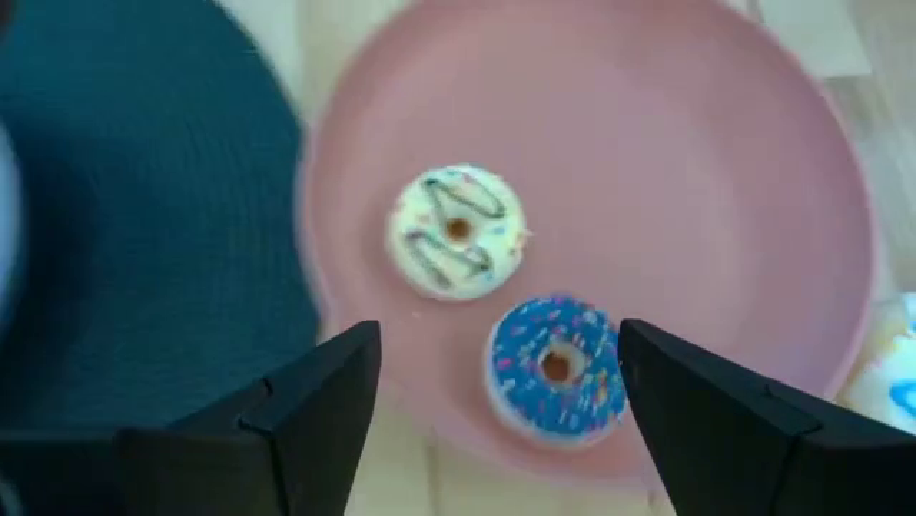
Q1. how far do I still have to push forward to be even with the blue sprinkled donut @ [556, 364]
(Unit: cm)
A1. 2.7 centimetres or so.

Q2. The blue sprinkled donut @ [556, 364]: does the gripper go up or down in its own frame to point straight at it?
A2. It's down.

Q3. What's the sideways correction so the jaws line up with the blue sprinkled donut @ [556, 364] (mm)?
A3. Around 19 millimetres right.

